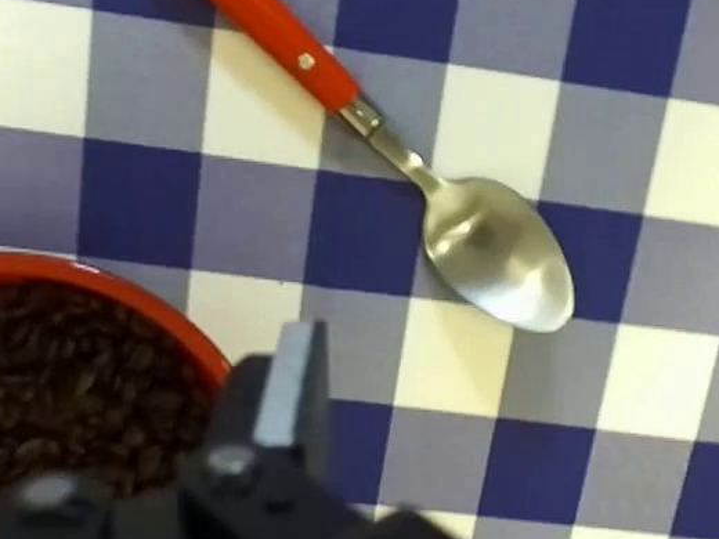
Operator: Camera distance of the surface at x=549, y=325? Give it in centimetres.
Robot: Roughly 37.3 cm from the viewpoint.
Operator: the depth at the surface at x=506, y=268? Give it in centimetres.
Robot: Approximately 36.6 cm.
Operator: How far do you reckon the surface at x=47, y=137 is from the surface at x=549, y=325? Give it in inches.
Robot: They're about 7.5 in apart.
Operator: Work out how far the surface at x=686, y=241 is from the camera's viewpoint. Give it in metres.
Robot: It's roughly 0.369 m from the lens.
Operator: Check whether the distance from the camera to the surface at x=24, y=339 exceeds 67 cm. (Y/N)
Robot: N
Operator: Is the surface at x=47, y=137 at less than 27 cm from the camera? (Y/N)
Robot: N
